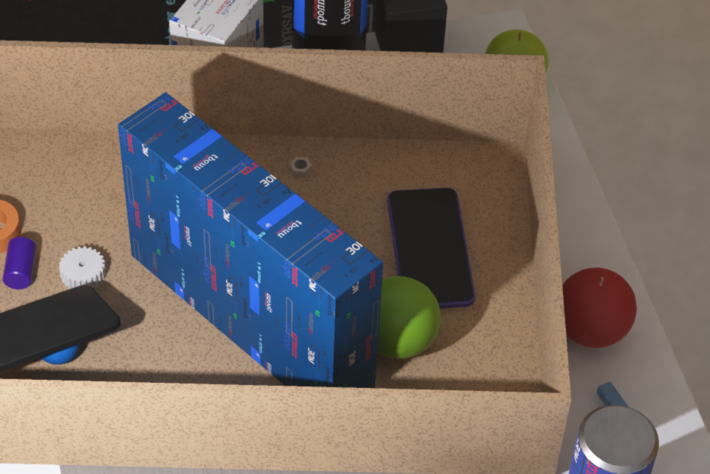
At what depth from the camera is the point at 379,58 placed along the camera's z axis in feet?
5.728

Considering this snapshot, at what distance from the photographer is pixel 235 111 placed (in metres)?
1.805

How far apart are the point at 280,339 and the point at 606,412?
296 mm

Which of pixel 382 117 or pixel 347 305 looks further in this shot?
pixel 382 117

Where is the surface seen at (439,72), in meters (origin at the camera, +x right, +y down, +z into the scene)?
(0.082, -0.160, 1.759)

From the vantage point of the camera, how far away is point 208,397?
4.919 ft

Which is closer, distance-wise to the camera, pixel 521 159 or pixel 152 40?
pixel 521 159

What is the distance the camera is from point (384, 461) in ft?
5.164

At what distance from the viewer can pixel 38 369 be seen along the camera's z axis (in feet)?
5.391

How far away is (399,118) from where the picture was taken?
1810 millimetres

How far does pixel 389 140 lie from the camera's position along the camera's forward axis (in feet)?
6.012

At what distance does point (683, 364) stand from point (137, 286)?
126.3 cm

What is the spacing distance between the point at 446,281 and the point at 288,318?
8.43 inches

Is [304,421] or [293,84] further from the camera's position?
[293,84]

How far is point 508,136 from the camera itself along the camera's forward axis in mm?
1830

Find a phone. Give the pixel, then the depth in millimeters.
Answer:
[432, 243], 1739 millimeters

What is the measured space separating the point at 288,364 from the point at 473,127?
356 mm

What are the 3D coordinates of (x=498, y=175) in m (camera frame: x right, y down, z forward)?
(0.144, -0.061, 1.807)
